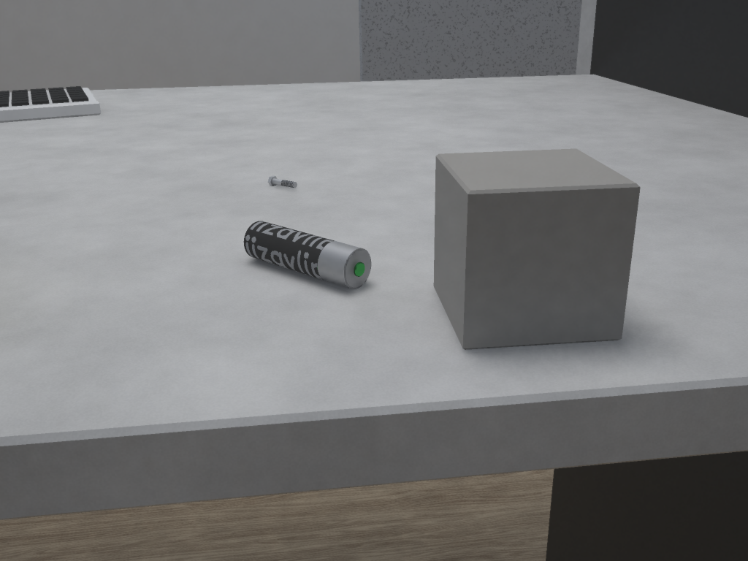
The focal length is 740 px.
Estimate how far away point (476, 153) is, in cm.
29.7
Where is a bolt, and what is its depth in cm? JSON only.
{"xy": [283, 182], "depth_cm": 48.1}
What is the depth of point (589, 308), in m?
0.27
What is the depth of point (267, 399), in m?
0.24
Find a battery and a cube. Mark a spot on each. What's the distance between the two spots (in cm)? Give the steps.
Battery: pixel (308, 254), depth ~ 32.5 cm
Cube: pixel (532, 247), depth ~ 25.4 cm
Offset in the image plane ~ 8.3 cm
Depth offset = 32.5 - 25.4 = 7.1 cm
Total distance = sqrt(offset in the image plane**2 + depth offset**2) = sqrt(8.3**2 + 7.1**2) = 10.9 cm
